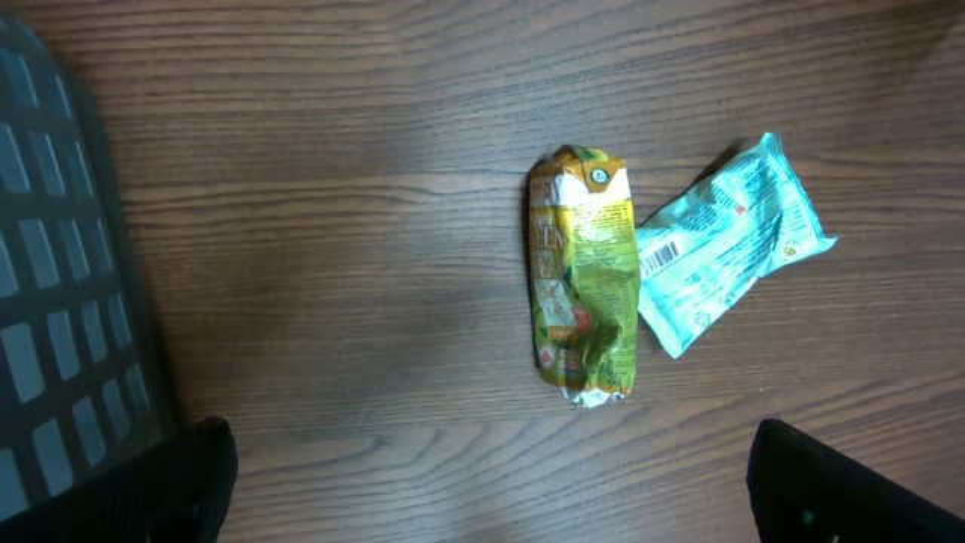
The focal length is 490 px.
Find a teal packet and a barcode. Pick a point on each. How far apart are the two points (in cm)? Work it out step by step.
Teal packet: at (739, 228), depth: about 29.5 cm
Barcode: at (665, 255), depth: about 29.4 cm
Difference across the image: about 4.8 cm
Depth difference = 29.5 - 29.4 = 0.1 cm
Straight-line distance = sqrt(difference across the image^2 + depth difference^2) = sqrt(4.8^2 + 0.1^2) = 4.8 cm
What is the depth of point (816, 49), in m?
0.314
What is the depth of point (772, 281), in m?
0.330
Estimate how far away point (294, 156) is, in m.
0.281
